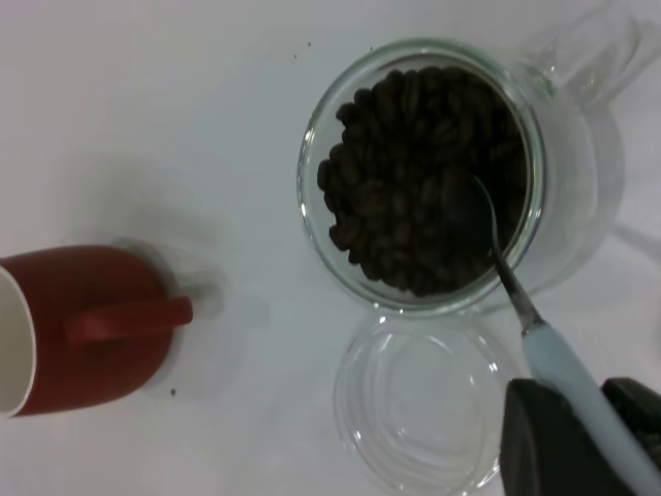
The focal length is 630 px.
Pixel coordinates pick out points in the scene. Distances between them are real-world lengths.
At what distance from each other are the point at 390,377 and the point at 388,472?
4.7 cm

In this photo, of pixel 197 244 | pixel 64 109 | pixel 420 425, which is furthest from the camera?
pixel 64 109

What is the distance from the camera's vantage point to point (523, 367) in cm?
26.8

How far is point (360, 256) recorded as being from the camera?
0.224 meters

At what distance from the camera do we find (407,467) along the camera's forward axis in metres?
0.300

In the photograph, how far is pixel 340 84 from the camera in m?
0.226

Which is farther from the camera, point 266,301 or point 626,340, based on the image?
point 266,301

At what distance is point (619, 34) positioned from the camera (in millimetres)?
240

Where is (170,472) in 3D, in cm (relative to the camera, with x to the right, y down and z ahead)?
(-9.6, 13.6, 39.3)

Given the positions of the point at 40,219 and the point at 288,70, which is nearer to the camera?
the point at 288,70

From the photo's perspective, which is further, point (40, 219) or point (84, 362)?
point (40, 219)

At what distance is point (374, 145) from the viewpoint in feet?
0.732

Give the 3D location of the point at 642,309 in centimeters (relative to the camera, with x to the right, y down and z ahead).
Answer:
(12.1, 2.1, 24.1)

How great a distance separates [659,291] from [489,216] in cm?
8.6

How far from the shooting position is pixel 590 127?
0.813 feet

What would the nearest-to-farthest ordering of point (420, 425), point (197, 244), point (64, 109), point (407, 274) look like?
1. point (407, 274)
2. point (420, 425)
3. point (197, 244)
4. point (64, 109)

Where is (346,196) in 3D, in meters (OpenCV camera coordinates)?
(0.008, -0.021, 0.229)

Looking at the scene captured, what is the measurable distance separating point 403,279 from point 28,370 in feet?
0.759

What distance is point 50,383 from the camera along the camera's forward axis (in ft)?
1.038

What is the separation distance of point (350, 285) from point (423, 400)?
0.097m

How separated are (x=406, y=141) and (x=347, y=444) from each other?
16.9 cm

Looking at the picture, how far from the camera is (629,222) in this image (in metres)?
0.242

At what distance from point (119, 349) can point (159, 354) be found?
0.115 feet
